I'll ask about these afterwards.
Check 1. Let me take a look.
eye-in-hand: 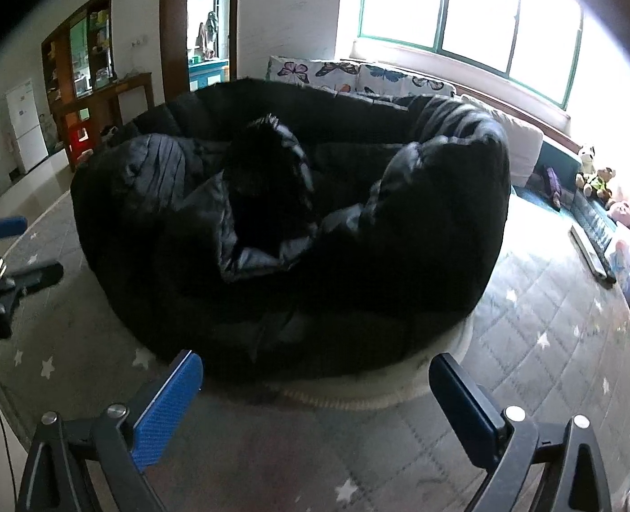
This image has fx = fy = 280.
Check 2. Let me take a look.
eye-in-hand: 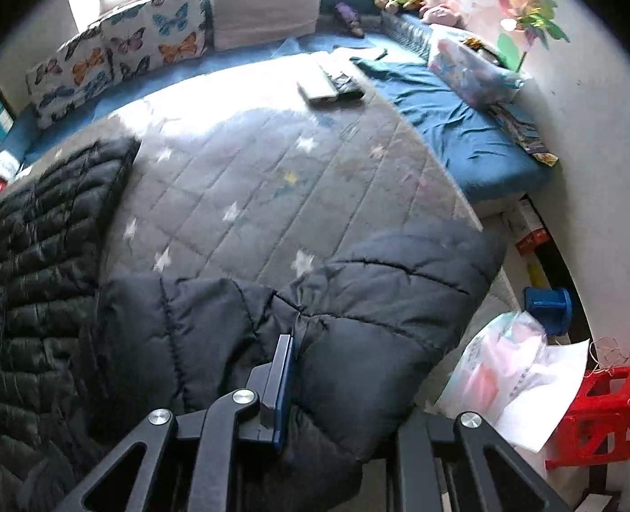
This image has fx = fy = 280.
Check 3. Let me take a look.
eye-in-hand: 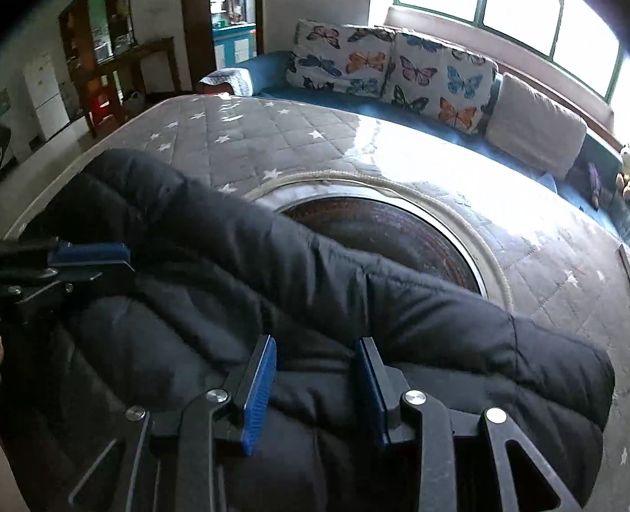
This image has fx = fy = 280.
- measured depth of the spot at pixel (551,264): 21.1 cm
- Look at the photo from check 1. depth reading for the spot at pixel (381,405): 15.1 cm
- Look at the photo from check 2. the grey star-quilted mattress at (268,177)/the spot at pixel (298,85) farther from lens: the spot at pixel (298,85)
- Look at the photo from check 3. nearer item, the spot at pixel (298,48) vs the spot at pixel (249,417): the spot at pixel (249,417)
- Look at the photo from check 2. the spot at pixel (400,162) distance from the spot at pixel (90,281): 33.7 cm
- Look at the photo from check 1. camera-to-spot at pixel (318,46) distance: 117.1 cm
